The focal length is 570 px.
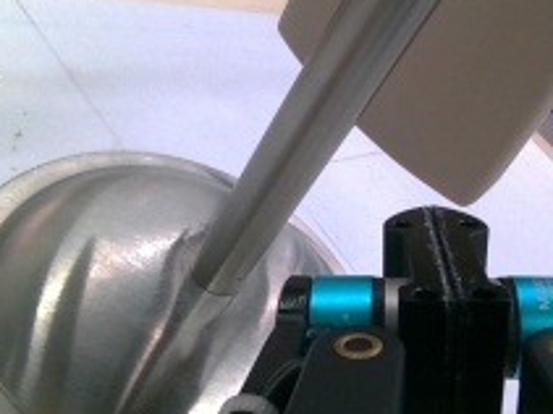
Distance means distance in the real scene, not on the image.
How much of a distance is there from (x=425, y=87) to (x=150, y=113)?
13.9 cm

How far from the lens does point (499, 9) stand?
0.151 meters

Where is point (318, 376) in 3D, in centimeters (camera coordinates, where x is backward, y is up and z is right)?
(-6.3, -1.9, 0.5)

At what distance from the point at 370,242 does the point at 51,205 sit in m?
0.145

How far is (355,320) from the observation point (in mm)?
80

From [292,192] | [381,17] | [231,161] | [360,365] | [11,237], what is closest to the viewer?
[360,365]

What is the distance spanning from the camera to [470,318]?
0.244ft

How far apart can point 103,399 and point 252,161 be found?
78 mm

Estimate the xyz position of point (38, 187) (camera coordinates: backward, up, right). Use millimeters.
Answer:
(-207, 6, -78)

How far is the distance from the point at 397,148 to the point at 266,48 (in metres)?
0.196

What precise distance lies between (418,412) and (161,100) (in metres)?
0.229

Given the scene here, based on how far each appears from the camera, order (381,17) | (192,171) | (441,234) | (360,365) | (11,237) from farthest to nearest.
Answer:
(192,171) > (11,237) > (381,17) > (441,234) > (360,365)

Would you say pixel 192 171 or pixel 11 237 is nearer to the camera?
pixel 11 237

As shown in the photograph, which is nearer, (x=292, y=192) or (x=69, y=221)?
(x=292, y=192)

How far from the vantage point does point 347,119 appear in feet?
0.485

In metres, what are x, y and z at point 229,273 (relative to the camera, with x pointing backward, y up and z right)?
(-0.190, -0.022, -0.014)

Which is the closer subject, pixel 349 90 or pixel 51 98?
pixel 349 90

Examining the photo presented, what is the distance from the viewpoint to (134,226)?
207mm

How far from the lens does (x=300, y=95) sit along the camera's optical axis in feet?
0.488

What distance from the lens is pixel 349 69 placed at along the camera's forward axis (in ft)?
0.458

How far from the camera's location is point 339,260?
261 mm

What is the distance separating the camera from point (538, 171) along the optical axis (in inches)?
18.09
